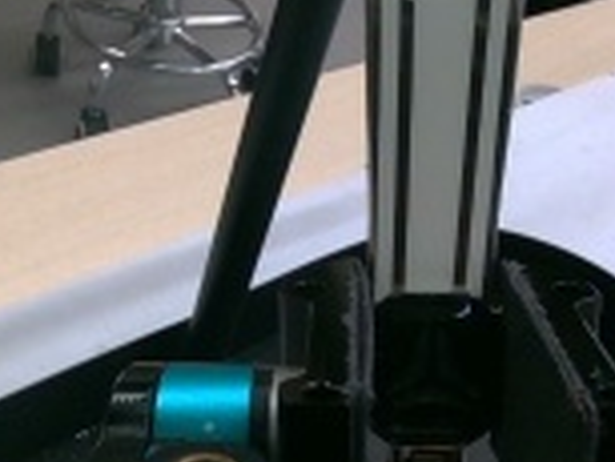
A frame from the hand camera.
Estimate the camera's range to the strap at column 440, row 38. Use cm. -> About 9.1 centimetres.
please estimate depth for pixel column 580, row 178
Use cm. -> About 40.3 centimetres.
What's the distance from my viewpoint to pixel column 488, row 303 in cm? -> About 9.4 centimetres.
Please verify whether the lens is less than 300 centimetres from pixel column 54, row 30. Reply YES or NO. -> YES.
how far away is the strap at column 440, row 38 from pixel column 580, row 178
Use cm. -> About 33.2 centimetres.
